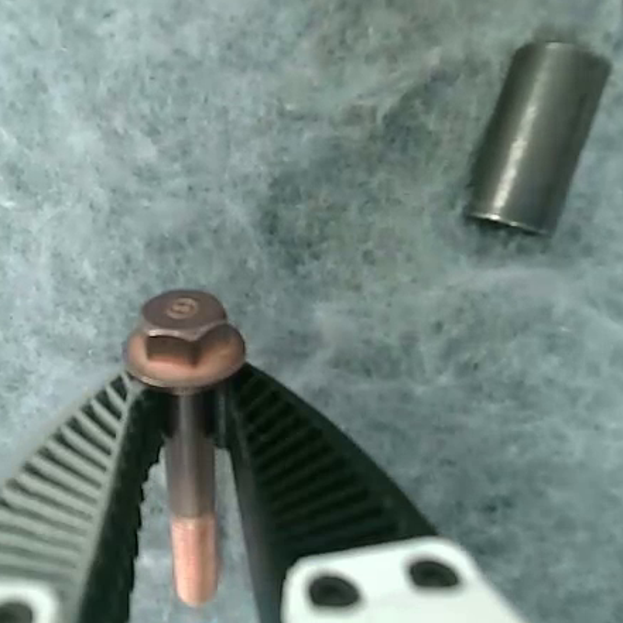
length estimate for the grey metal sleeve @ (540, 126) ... 3.1 centimeters
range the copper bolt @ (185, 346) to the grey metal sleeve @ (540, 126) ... 7.1 centimeters
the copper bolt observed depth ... 10.4 centimeters
